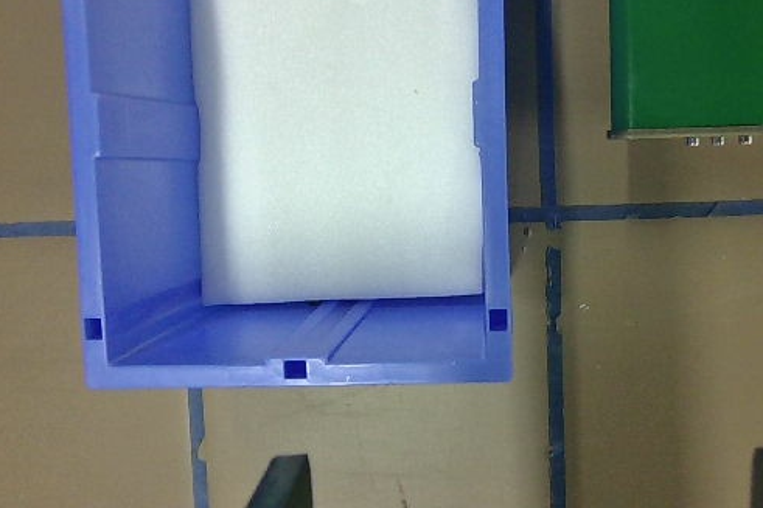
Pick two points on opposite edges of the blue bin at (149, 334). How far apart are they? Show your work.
Real size ≈ 20.0 cm
Edges: (71, 114), (504, 105)
Size in pixels = √((504 − 71)² + (114 − 105)²) = 433 px
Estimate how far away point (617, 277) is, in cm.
46.2
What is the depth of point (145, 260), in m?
0.375
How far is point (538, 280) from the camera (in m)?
0.464
